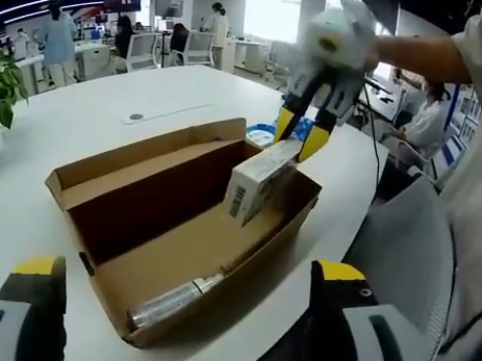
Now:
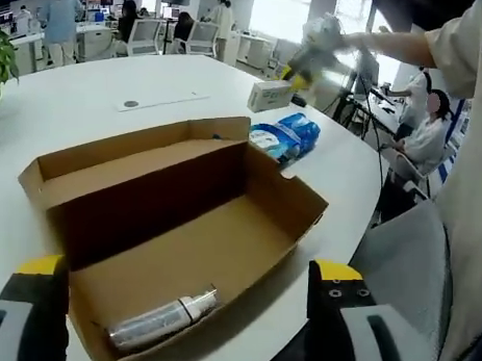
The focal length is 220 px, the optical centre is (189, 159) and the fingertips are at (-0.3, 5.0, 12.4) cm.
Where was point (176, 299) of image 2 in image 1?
[190, 281]
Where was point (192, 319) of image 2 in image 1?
[204, 296]
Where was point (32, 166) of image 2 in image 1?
[52, 177]
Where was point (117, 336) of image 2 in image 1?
[139, 319]
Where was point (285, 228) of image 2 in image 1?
[286, 214]
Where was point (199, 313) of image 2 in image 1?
[209, 289]
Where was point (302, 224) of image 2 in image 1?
[300, 209]
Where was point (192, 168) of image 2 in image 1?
[195, 166]
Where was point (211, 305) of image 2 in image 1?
[220, 281]
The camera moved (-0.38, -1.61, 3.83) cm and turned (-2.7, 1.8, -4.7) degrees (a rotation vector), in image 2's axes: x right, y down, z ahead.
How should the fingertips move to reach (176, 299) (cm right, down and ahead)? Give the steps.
Match in image 1: (190, 281)
Lens distortion: too large to triangulate
Depth ≈ 20.7 cm
Right of the camera ≈ -1.5 cm
Down from the camera ≈ 15.4 cm
From the fingertips = (right, down, depth) - fingertips = (-1.5, 15.4, 20.7) - (-0.3, 5.0, 12.4) = (-1.2, 10.4, 8.3) cm
Between the fingers? no
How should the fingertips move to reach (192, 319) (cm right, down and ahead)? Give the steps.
Match in image 1: (204, 296)
Lens distortion: too large to triangulate
Depth ≈ 17.0 cm
Right of the camera ≈ 0.2 cm
Down from the camera ≈ 15.3 cm
From the fingertips = (right, down, depth) - fingertips = (0.2, 15.3, 17.0) - (-0.3, 5.0, 12.4) = (0.5, 10.3, 4.6) cm
Between the fingers? no
